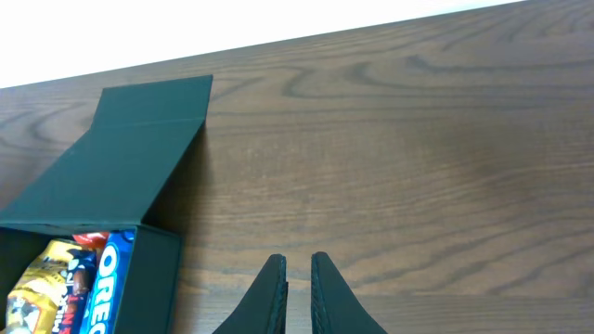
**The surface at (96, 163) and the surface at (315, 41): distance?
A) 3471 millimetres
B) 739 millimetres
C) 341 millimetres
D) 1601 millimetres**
C

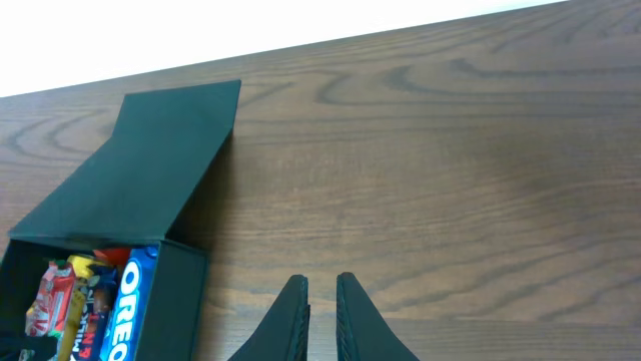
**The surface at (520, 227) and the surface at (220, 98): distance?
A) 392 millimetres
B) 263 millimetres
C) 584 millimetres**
A

